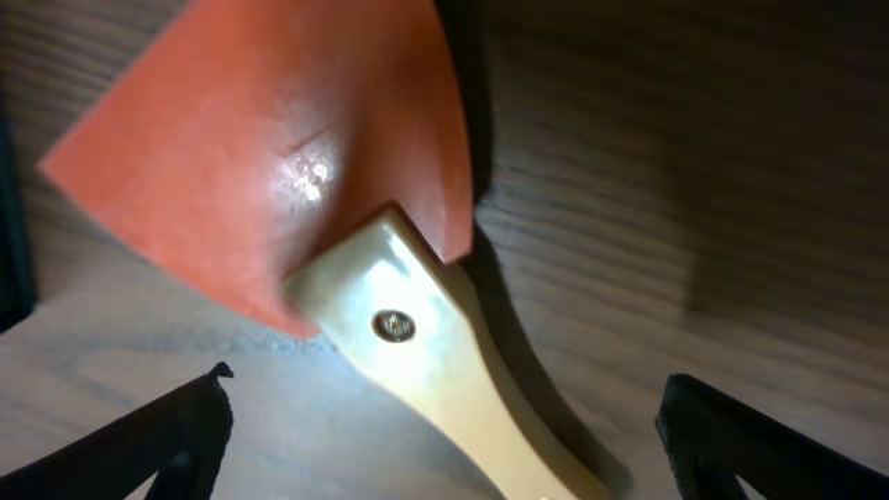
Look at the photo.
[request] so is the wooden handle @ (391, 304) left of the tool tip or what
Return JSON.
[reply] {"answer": true}
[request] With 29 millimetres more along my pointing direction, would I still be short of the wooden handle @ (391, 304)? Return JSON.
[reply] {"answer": false}
